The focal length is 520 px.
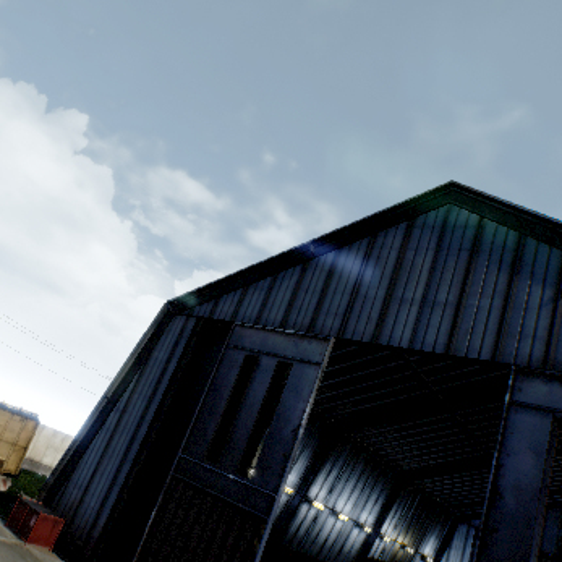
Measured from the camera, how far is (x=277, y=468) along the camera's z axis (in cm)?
1678

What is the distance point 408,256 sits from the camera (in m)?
18.7

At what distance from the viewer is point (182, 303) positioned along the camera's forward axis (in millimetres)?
23548

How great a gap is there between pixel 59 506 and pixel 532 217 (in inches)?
820

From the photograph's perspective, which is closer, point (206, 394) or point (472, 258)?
point (472, 258)

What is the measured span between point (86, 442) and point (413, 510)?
120 feet

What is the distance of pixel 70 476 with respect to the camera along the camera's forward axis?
70.5 ft

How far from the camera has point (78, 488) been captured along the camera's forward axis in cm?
2090

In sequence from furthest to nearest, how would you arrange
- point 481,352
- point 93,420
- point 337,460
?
point 337,460, point 93,420, point 481,352

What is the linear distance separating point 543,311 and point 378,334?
4.78 metres

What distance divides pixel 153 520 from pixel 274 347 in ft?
24.5

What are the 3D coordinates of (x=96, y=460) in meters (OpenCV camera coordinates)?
(-7.84, 7.58, 21.20)

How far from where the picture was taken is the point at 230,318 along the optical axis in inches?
847

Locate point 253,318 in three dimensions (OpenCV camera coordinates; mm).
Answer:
(-1213, 1514, 20870)

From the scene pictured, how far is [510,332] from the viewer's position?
1561 centimetres

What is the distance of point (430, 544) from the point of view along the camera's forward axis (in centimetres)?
5415

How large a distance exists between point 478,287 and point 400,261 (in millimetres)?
2852

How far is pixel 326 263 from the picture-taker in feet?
67.0

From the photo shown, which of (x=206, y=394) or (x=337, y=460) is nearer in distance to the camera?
(x=206, y=394)

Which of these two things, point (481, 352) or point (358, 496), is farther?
point (358, 496)

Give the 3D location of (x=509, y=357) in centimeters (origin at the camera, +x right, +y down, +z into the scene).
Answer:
(625, 213, 1528)

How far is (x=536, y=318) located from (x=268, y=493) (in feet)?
31.1

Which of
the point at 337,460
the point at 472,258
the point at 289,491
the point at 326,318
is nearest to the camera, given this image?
the point at 472,258
